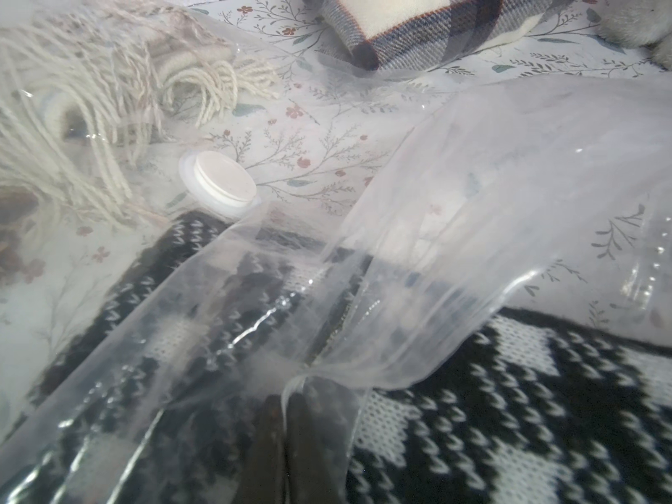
### Quick one: depth of the valve cap at 221,182?
a) 366 mm b) 178 mm c) 1555 mm d) 755 mm
b) 178 mm

### How far is the point at 132,108 from where the picture was taken?
a) 456 mm b) 728 mm c) 179 mm d) 286 mm
c) 179 mm

### Looking from the camera, how much further away is the point at 582,55 than the point at 450,480?
a) 211 mm b) 417 mm c) 107 mm
a) 211 mm

